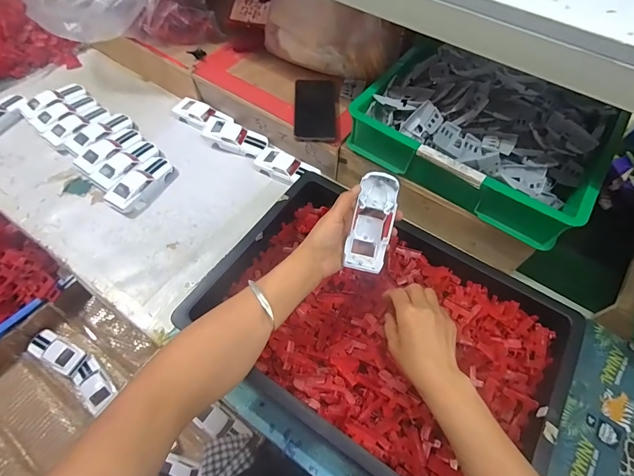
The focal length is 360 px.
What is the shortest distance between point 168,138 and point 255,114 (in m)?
0.19

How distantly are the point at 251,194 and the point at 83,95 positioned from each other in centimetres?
45.5

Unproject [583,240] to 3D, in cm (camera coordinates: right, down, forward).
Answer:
(55.9, 0.6, 75.1)

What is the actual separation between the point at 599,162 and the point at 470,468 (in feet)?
1.54

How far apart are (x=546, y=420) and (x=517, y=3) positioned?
1.502ft

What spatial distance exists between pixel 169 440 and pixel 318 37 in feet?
2.19

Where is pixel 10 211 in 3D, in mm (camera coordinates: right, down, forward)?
(-530, -45, 621)

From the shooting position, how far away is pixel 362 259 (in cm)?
49.0

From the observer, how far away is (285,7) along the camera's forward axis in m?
0.68

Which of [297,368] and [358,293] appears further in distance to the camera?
[358,293]

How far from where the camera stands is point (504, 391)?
0.44 meters

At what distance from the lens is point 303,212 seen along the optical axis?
1.965 feet

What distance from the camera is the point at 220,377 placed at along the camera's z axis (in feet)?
1.25

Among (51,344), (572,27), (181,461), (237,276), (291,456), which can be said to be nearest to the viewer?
(572,27)

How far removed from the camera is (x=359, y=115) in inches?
22.21

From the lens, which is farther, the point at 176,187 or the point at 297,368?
the point at 176,187

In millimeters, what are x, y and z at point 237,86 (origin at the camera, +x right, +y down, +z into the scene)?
(-158, -300, 711)

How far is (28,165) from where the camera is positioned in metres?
0.69

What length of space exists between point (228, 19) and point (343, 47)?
0.29 meters

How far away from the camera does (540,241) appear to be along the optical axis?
1.701ft

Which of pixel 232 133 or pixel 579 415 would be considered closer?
pixel 579 415

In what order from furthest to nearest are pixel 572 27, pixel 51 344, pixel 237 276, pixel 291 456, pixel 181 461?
pixel 51 344 → pixel 181 461 → pixel 237 276 → pixel 291 456 → pixel 572 27

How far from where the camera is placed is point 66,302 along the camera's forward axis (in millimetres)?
770
